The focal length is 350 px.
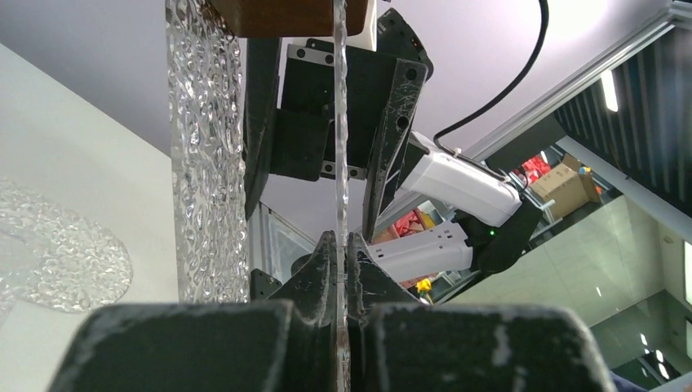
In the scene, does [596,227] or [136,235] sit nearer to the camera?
[136,235]

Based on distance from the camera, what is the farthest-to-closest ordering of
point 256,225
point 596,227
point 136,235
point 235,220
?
point 596,227 > point 256,225 > point 136,235 > point 235,220

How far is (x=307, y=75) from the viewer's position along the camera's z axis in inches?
9.61

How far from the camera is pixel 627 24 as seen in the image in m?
0.746

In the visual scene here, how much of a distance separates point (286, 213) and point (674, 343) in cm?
491.8

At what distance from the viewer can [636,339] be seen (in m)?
3.928

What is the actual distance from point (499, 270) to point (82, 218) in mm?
538

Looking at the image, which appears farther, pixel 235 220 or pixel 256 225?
pixel 256 225

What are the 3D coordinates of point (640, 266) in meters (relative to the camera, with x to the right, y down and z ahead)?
(3.354, 0.797, 3.982)

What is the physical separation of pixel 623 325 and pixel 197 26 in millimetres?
5359

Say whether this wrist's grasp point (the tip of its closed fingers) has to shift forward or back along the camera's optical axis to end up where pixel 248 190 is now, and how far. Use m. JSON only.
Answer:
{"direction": "forward", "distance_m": 0.043}

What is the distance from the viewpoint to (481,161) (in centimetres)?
90.9

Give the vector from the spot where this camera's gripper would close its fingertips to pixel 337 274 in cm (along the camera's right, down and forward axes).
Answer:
(-0.1, 0.4, -5.3)

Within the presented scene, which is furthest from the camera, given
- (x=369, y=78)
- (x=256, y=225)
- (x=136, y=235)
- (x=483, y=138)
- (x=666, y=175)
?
(x=666, y=175)

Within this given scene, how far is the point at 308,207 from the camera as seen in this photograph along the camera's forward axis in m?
0.826

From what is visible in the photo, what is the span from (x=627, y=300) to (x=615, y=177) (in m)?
1.635

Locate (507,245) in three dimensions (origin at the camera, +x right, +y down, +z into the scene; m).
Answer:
(0.222, 0.067, 0.484)

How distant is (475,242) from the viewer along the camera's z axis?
493 millimetres

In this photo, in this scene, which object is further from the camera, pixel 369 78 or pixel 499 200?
pixel 499 200

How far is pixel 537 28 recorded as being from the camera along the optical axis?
0.698 metres

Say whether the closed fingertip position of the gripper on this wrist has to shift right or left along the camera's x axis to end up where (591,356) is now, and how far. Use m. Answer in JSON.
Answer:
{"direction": "right", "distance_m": 0.024}

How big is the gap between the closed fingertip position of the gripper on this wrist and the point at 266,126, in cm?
9.8

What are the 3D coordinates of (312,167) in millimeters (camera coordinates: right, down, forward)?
(-27, -22, 261)

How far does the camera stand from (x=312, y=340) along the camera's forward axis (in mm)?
45

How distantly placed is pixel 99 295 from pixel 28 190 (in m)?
0.135

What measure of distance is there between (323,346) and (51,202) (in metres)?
0.458

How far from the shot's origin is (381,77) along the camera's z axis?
23.5 cm
